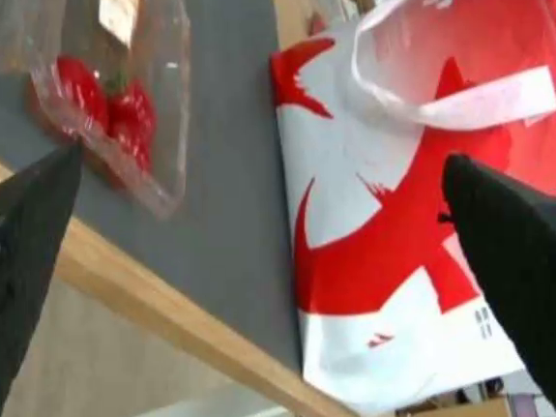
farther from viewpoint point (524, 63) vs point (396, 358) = point (396, 358)
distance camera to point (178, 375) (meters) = 1.48
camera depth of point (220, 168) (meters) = 0.37
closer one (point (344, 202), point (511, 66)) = point (511, 66)
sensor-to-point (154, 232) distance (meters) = 0.27
